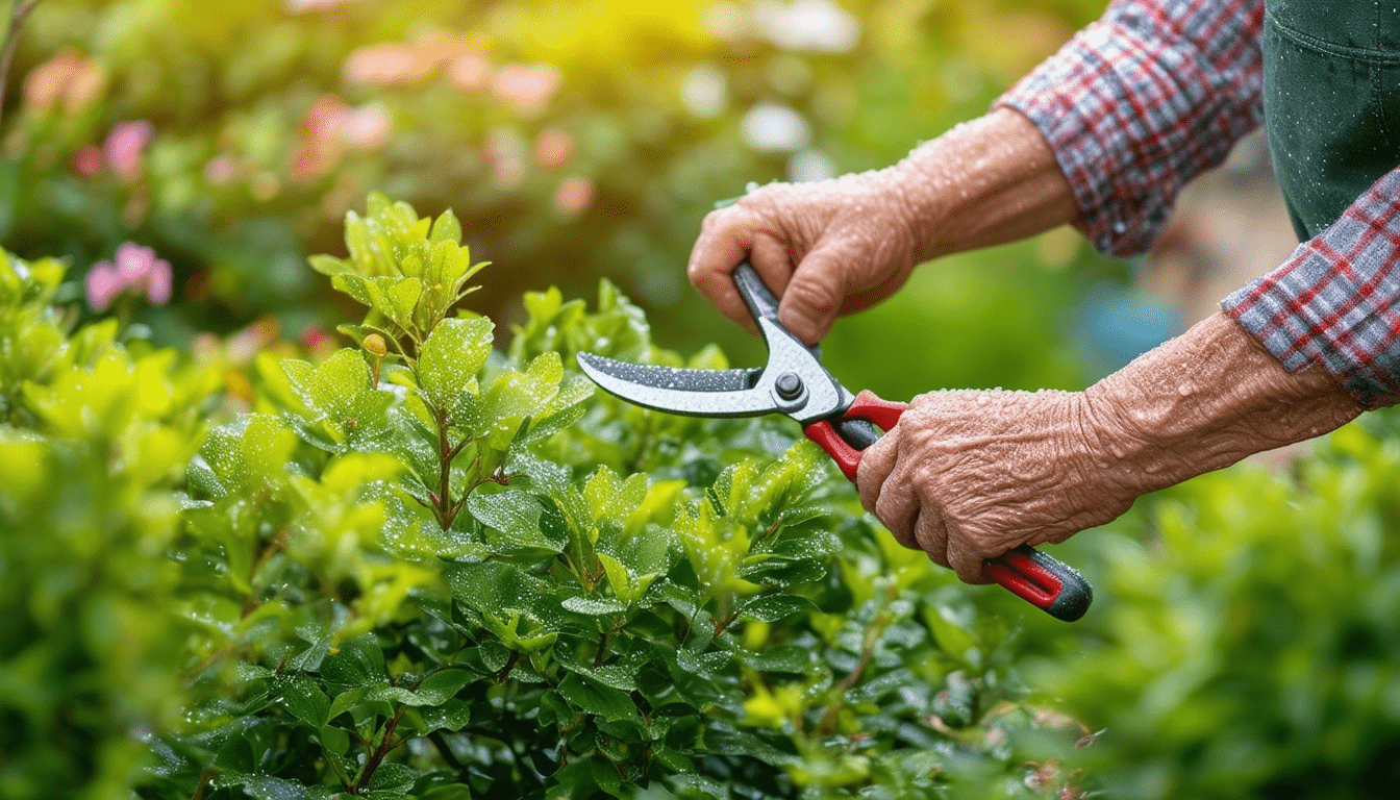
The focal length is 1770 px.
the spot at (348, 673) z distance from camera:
55.7 centimetres
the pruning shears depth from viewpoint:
66.3 centimetres
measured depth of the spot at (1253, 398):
59.1 centimetres
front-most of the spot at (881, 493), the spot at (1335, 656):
the spot at (1335, 656)
